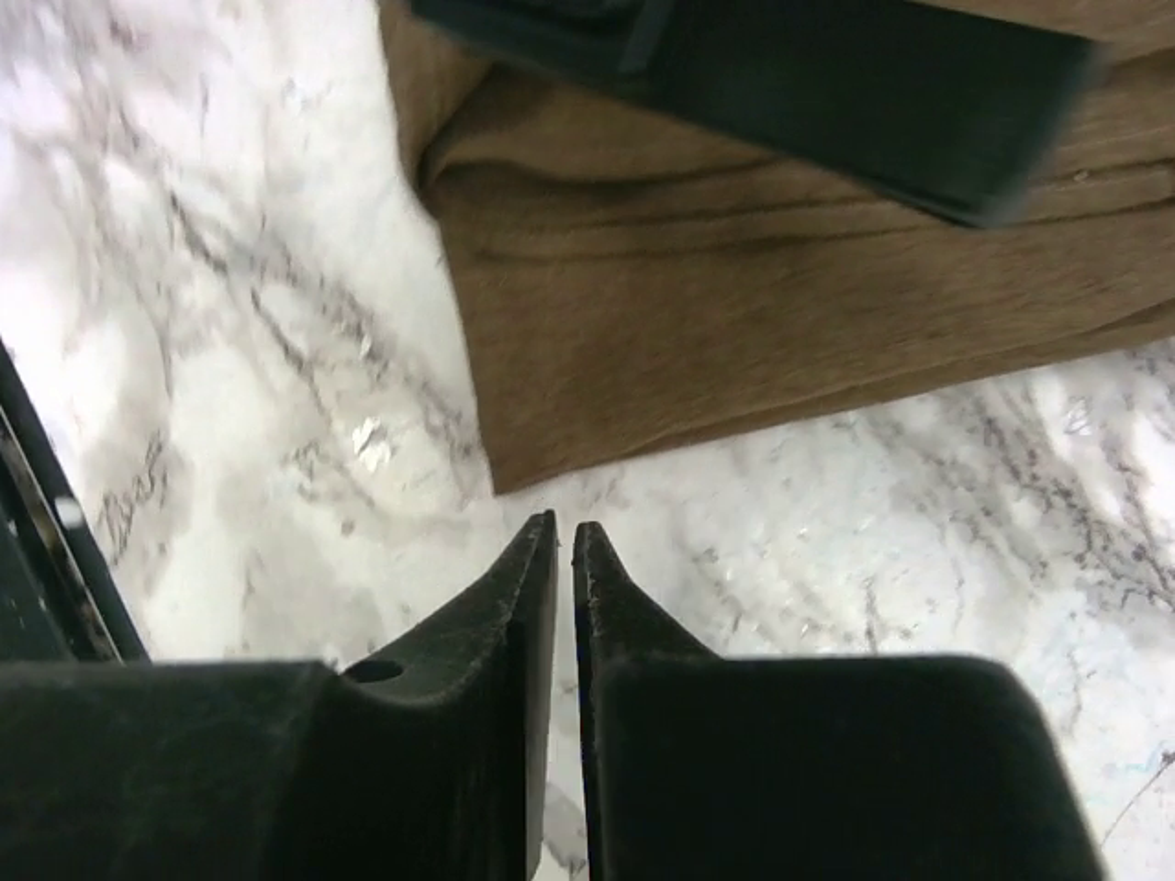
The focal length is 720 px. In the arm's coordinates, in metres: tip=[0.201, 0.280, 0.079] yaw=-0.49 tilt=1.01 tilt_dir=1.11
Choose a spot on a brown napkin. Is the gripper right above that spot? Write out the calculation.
Brown napkin: pixel (671, 285)
Going straight down, the gripper lands at: (583, 543)
Gap right in the image ≈ 0.027 m
Gap up in the image ≈ 0.073 m
Image right, in the arm's axes = (cos(yaw), sin(yaw)) = (cos(-0.49), sin(-0.49)) = (0.882, -0.471)
Image up, in the arm's axes = (-sin(yaw), cos(yaw)) = (0.471, 0.882)
Move = gap right × image right + gap up × image up = 0.027 × (0.882, -0.471) + 0.073 × (0.471, 0.882) = (0.058, 0.052) m
Goal = tip + move = (0.201, 0.280) + (0.058, 0.052) = (0.259, 0.332) m
Distance to move = √(0.058² + 0.052²) = 0.078 m
Lined up (within 0.02 m)? 0.078 ≥ 0.02, so no
